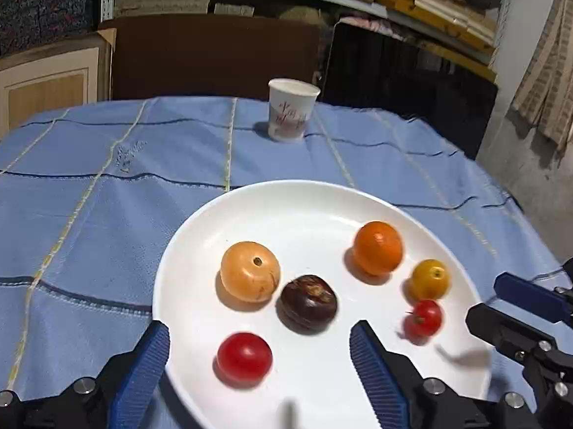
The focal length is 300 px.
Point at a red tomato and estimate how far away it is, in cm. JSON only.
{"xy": [245, 354], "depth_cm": 15.9}
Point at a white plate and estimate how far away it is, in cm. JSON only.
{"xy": [308, 425], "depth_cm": 15.8}
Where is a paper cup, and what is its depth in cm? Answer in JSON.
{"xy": [291, 99], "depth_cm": 36.9}
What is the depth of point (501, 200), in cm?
40.3
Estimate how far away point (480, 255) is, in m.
0.289
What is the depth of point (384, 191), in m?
0.369
